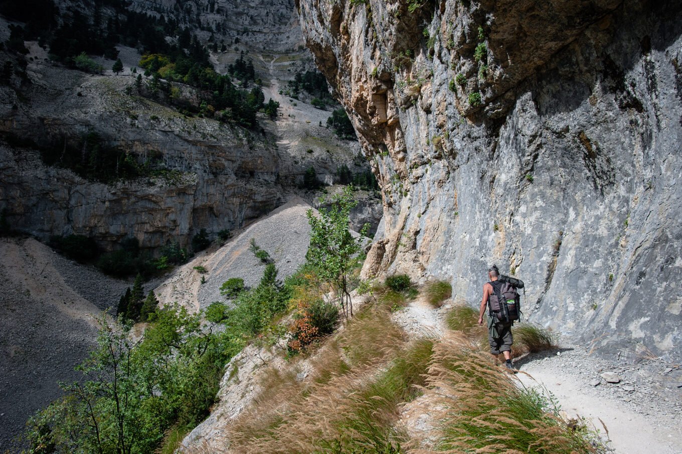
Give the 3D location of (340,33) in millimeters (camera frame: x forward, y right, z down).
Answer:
(16453, -36, -9286)

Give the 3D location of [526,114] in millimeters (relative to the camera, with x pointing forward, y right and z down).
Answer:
(7301, 3955, -2397)

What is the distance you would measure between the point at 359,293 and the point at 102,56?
7386cm

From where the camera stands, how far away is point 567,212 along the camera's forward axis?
643 cm

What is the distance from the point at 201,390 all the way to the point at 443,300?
7.07 metres

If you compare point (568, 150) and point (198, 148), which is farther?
point (198, 148)

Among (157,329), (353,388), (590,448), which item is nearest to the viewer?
(590,448)

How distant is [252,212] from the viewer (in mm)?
46500

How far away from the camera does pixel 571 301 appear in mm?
5707

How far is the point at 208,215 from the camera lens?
4388 centimetres

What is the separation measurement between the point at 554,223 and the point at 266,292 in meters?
11.4

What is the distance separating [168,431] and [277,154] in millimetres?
46337

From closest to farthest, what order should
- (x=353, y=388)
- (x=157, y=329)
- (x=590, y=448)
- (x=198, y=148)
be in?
(x=590, y=448)
(x=353, y=388)
(x=157, y=329)
(x=198, y=148)

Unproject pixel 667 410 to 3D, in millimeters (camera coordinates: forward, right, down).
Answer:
(3000, 2865, 1605)

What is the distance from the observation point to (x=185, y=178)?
41.7 m

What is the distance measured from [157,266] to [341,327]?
34895mm

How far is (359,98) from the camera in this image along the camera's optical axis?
1608cm

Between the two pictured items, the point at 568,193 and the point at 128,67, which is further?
the point at 128,67

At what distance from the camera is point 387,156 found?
17047 mm

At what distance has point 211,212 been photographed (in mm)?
44094

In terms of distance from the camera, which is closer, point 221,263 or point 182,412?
point 182,412

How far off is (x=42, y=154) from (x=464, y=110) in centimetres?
4478

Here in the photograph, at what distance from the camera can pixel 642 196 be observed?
507 cm
